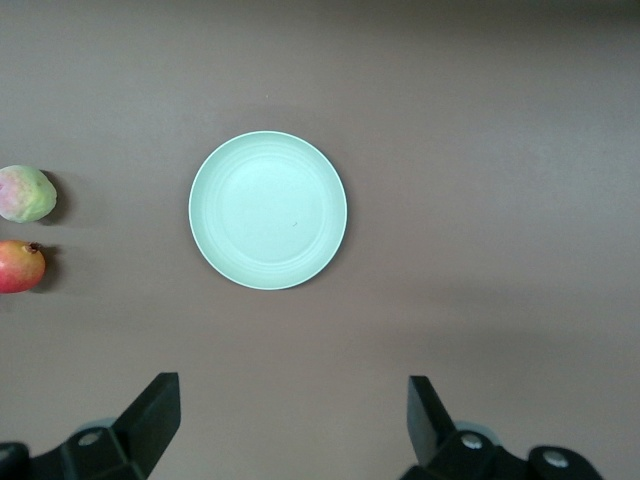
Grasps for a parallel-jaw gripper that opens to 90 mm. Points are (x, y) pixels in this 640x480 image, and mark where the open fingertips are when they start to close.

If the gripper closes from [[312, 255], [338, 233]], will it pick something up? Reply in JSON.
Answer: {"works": false, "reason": "too_narrow"}

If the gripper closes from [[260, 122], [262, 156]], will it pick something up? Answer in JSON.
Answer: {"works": true}

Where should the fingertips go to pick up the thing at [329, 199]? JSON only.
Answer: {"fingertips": [[259, 251], [262, 296]]}

